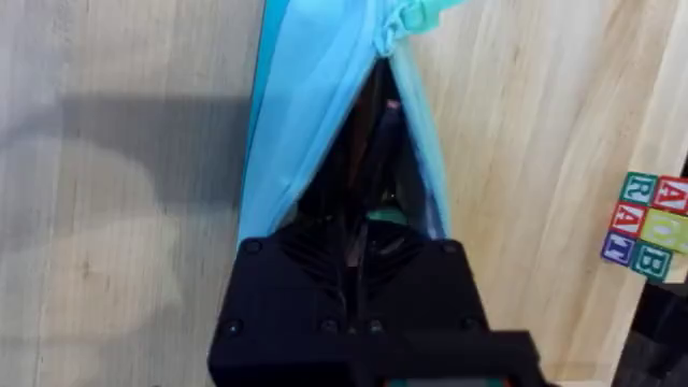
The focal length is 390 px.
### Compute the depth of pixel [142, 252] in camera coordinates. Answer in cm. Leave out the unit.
23.2

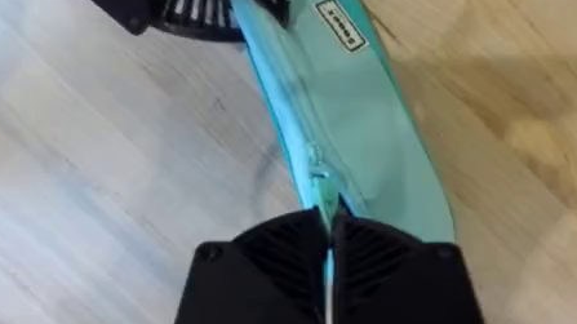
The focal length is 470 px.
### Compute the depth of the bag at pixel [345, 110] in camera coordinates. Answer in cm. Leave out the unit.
22.3

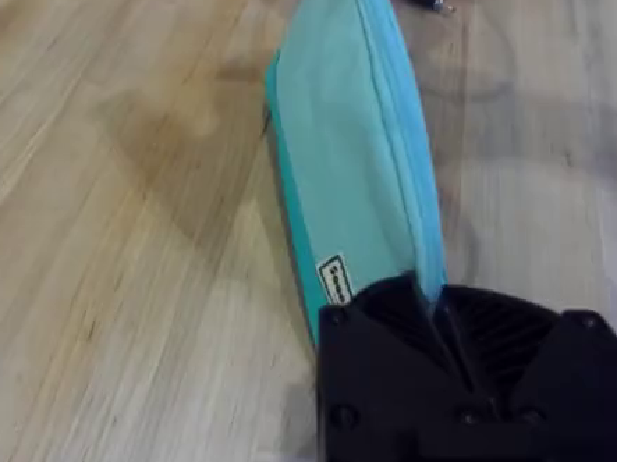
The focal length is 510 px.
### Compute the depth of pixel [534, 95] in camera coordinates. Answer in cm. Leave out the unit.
38.3

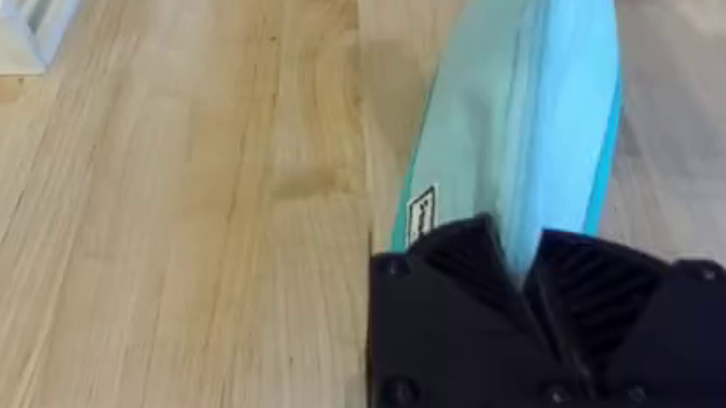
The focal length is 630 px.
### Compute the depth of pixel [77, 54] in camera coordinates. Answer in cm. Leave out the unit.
36.7

